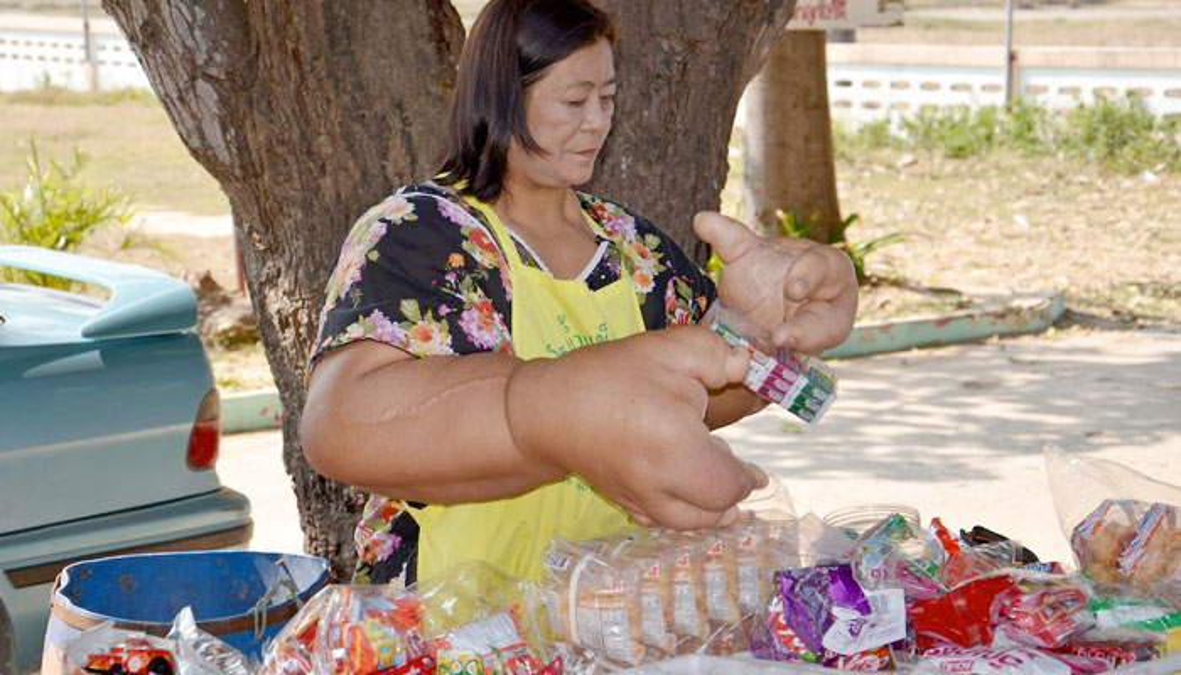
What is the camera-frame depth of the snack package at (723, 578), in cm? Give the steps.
Opposite edges: (716, 531), (722, 624)
Actual size across the line of sight: about 13.3 cm
Size in the image = sqrt((722 - 716)^2 + (624 - 531)^2) = 93 px
Focal length: about 1520 px
Distance from the camera = focal length * actual size / size in the image = 1520 * 13.3 / 93 = 217.4 cm
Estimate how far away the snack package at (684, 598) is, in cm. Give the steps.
Opposite edges: (683, 532), (693, 649)
Actual size across the line of sight: about 16.4 cm
Size in the image = sqrt((693 - 683)^2 + (649 - 532)^2) = 117 px
Distance from the camera = focal length * actual size / size in the image = 1520 * 16.4 / 117 = 213.1 cm
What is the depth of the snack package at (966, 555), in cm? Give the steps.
Opposite edges: (940, 547), (1023, 547)
Actual size across the line of sight: about 13.5 cm
Size in the image = 1023 - 940 = 83 px
Distance from the camera = focal length * actual size / size in the image = 1520 * 13.5 / 83 = 247.2 cm
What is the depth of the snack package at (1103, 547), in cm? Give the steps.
Opposite edges: (1126, 499), (1097, 586)
Actual size across the line of sight: about 15.0 cm
Size in the image = sqrt((1126 - 1097)^2 + (586 - 499)^2) = 92 px
Distance from the camera = focal length * actual size / size in the image = 1520 * 15.0 / 92 = 247.8 cm
